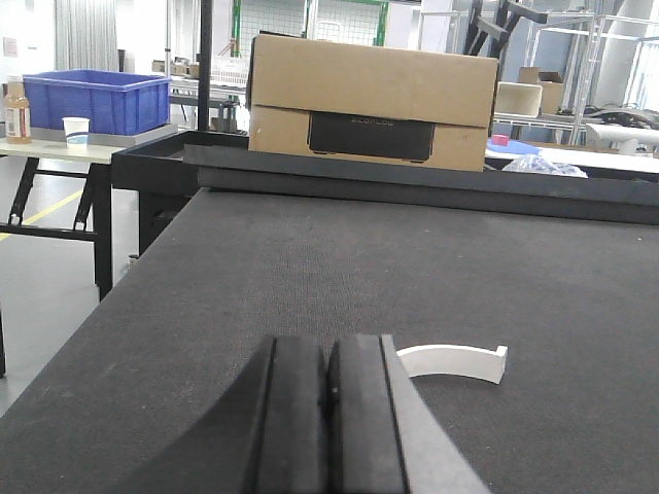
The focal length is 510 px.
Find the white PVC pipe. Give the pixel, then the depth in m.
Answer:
(454,360), 0.432 m

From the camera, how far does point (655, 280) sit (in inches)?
27.60

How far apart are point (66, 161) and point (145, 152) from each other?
197 millimetres

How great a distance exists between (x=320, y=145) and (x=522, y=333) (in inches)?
21.83

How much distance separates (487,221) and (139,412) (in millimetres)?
717

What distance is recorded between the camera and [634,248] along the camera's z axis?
0.837m

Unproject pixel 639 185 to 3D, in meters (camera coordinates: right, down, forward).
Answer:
(0.619, -0.075, 0.982)

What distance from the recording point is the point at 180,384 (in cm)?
38.7

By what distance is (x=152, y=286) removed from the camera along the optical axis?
546mm

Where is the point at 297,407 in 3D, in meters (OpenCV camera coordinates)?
(-0.003, 0.030, 0.085)

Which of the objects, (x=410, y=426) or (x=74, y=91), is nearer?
(x=410, y=426)

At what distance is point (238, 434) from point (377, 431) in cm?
2.1

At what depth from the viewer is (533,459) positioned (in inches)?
13.55

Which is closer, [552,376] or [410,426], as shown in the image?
[410,426]

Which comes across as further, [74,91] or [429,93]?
[74,91]

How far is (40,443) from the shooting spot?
0.318m

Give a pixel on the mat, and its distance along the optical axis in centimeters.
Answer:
(413, 268), 66.0 centimeters

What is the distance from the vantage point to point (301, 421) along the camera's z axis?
82 millimetres

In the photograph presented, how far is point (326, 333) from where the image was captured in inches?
18.89
